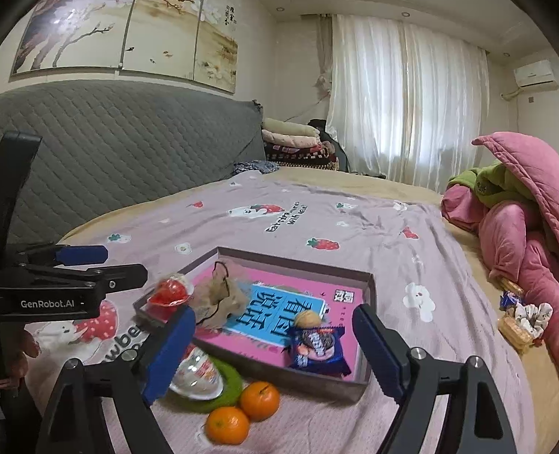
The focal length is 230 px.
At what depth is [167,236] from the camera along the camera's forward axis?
0.51 meters

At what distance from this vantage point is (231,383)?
0.18 m

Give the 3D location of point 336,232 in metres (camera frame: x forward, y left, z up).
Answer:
(0.587, -0.150, -0.015)

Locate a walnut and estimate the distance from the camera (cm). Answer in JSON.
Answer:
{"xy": [307, 318], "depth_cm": 25.4}

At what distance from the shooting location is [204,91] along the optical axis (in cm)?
141.8

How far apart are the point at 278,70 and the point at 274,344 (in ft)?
10.23

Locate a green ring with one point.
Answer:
(228, 384)

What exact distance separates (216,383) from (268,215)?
55.1 centimetres

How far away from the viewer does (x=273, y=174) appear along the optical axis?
4.827ft

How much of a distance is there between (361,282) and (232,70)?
2032 mm

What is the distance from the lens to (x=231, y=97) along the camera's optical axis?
5.717 feet

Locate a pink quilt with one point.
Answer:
(519,238)

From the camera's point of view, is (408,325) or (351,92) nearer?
(408,325)

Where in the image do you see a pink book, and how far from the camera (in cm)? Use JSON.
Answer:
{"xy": [270, 342], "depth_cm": 24.8}

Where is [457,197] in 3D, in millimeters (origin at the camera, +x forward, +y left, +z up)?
(732, -746, 140)

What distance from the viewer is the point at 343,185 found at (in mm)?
1207

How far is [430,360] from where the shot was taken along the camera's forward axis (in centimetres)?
6.0

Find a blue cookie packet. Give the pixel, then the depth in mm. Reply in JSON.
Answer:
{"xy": [318, 347], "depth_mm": 210}

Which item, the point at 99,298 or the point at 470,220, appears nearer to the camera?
the point at 99,298

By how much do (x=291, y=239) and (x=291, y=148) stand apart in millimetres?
1556

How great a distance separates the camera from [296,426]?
0.483ft

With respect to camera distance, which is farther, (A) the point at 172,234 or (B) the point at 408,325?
(A) the point at 172,234
